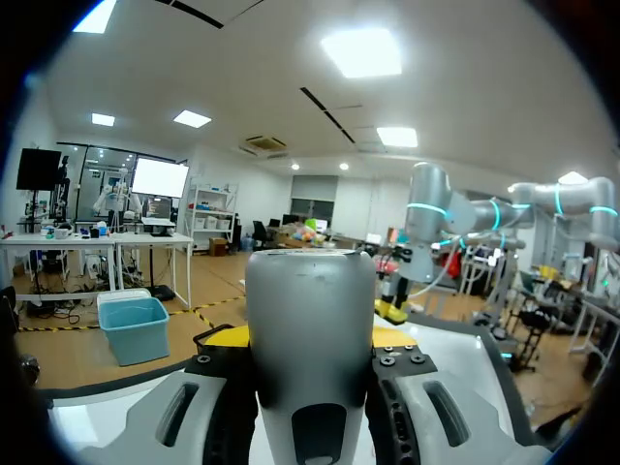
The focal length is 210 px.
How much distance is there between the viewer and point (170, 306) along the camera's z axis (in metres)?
1.684

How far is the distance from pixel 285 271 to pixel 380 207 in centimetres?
503.4

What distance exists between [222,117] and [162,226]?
2.250 metres

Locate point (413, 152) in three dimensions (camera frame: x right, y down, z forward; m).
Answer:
(1.819, -1.609, 3.244)

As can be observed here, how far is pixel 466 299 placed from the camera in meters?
3.067

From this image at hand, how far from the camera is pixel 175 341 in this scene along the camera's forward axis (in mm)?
1210

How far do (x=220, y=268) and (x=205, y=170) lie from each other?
2491mm

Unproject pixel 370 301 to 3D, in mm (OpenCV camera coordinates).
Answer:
(22, 24, 76)

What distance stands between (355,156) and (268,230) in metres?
3.256

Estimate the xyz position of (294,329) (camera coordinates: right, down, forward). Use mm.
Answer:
(-7, 31, 65)

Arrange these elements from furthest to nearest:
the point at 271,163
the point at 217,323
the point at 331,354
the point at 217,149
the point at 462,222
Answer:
1. the point at 271,163
2. the point at 217,149
3. the point at 217,323
4. the point at 462,222
5. the point at 331,354

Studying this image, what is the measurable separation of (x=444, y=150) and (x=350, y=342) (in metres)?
3.814

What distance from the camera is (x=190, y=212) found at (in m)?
3.982

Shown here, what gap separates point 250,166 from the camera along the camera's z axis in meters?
5.127

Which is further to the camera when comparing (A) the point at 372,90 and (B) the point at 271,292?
(A) the point at 372,90

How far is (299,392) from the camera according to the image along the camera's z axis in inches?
2.50

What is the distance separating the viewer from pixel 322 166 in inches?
191.53

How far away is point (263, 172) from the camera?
17.981ft

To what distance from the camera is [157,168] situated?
153.4 centimetres

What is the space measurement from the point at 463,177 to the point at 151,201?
5241 millimetres

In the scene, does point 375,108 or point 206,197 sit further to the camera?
point 206,197

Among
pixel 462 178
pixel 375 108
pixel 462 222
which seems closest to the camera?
pixel 462 222
